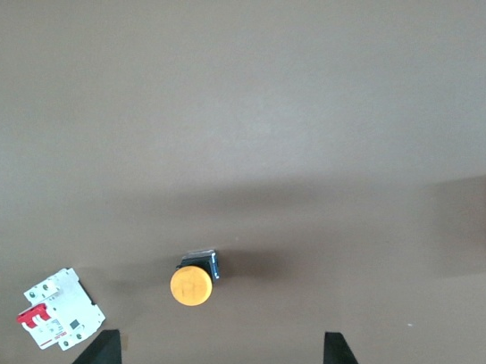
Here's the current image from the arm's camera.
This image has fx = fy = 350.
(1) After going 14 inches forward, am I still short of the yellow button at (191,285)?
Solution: no
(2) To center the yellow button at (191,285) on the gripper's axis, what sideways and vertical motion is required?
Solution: left 1.6 inches, down 0.9 inches
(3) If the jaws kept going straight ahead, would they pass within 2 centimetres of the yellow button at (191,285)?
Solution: no
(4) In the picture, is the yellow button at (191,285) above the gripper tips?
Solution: yes
